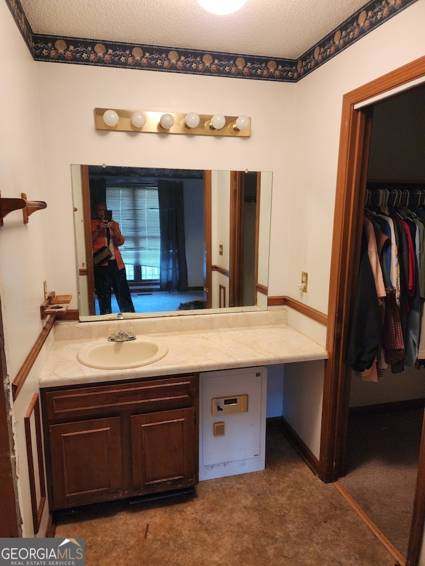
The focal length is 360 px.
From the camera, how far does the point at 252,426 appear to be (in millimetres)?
2166

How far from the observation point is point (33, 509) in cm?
143

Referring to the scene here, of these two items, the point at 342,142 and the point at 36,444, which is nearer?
the point at 36,444

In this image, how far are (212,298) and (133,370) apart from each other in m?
0.83

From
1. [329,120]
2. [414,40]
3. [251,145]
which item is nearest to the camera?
[414,40]

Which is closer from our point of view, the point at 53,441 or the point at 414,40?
the point at 414,40

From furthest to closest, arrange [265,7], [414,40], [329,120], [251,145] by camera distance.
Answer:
[251,145] → [329,120] → [265,7] → [414,40]

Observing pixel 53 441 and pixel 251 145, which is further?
pixel 251 145

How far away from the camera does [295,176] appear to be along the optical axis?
235cm

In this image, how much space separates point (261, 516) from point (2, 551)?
1.23m

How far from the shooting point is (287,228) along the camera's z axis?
2.44 meters

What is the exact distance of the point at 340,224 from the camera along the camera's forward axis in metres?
1.86

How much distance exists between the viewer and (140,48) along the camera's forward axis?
2.03 m

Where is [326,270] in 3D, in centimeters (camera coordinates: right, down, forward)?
(64, -7, 202)

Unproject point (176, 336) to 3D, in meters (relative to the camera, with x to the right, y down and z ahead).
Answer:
(-0.23, 0.34, 2.29)

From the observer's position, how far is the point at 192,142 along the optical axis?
2.21 meters

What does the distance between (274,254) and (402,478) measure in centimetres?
158

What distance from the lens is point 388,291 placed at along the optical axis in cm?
200

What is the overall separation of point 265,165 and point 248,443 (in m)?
1.76

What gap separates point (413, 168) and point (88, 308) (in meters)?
2.36

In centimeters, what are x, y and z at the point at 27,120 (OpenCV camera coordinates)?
(-89, -78, 171)

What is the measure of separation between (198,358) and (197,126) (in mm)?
1380

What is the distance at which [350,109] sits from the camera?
1758mm
